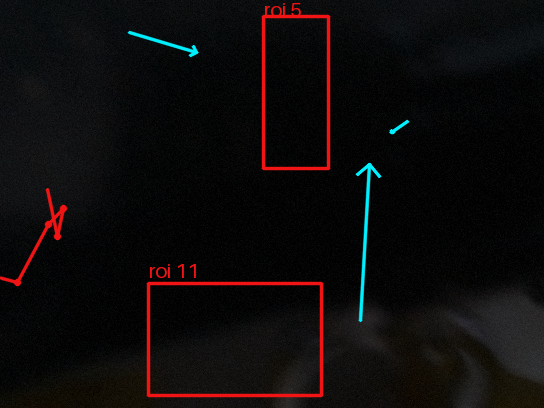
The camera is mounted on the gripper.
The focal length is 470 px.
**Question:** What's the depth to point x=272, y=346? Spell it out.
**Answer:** ten centimetres

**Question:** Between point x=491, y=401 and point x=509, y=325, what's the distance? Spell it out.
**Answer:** three centimetres

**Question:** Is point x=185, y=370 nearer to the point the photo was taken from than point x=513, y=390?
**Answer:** no

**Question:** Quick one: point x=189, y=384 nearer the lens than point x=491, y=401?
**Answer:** no

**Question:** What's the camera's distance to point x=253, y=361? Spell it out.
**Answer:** ten centimetres

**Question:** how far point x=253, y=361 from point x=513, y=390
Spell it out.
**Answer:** five centimetres

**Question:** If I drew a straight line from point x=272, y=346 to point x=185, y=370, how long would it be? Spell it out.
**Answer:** two centimetres

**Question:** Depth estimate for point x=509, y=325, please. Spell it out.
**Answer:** ten centimetres

